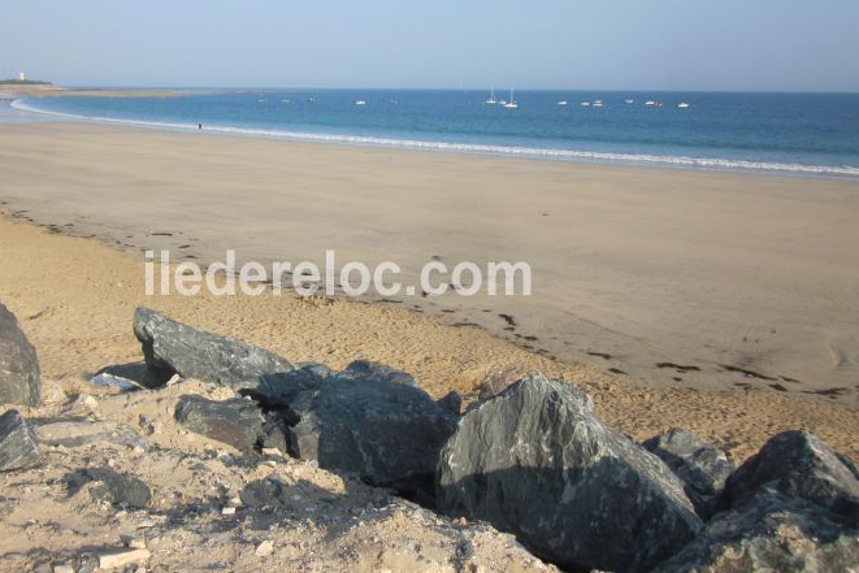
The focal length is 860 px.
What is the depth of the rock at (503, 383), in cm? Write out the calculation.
Edges: (478, 398), (520, 368)
True size ≈ 41.3 cm
Apparent size = √((520 − 478)² + (398 − 368)²) = 52 px
Depth = focal length × true size ÷ apparent size = 860 × 41.3 ÷ 52 = 683.0 cm
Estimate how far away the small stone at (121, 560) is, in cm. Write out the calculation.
Edges: (98, 564), (151, 554)
True size ≈ 20.6 cm
Apparent size = √((151 − 98)² + (564 − 554)²) = 54 px
Depth = focal length × true size ÷ apparent size = 860 × 20.6 ÷ 54 = 328.1 cm
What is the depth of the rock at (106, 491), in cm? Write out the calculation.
Edges: (69, 479), (153, 497)
True size ≈ 41.6 cm
Apparent size = √((153 − 69)² + (497 − 479)²) = 86 px
Depth = focal length × true size ÷ apparent size = 860 × 41.6 ÷ 86 = 416.0 cm
